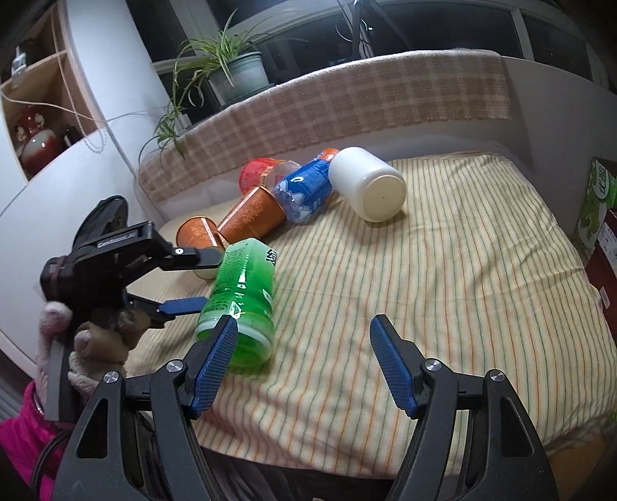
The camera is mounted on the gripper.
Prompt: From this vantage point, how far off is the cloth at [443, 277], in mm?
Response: 184

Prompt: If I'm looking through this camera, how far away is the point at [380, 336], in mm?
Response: 98

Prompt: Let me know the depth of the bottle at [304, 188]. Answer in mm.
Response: 302

